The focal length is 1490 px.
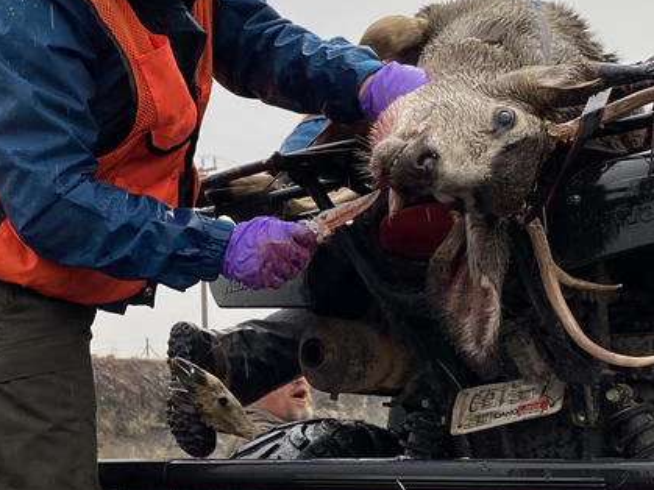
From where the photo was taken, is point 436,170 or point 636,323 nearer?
point 436,170

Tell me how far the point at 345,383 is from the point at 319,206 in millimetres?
522

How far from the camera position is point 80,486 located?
256 cm

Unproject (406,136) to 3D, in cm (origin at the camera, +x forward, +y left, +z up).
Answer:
(258, -13, 18)

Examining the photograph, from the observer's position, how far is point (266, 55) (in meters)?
3.13

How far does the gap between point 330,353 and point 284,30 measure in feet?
2.39

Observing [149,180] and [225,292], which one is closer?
[149,180]

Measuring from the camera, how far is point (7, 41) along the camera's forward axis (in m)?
2.48

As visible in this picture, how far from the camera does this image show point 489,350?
271cm

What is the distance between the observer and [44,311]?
2.59m

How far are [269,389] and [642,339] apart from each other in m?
0.94

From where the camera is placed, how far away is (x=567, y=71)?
108 inches

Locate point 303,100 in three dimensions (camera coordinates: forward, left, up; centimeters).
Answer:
(312, 5, 30)

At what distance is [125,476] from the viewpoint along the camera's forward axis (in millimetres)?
2719

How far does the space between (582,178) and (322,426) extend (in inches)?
40.4

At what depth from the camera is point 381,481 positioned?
236 centimetres

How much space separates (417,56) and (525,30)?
0.90 feet

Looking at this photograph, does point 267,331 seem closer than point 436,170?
No

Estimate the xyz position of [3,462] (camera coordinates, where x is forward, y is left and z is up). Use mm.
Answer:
(2485, 547, -370)

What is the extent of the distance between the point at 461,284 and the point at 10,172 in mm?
854

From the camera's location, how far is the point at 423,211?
286 centimetres
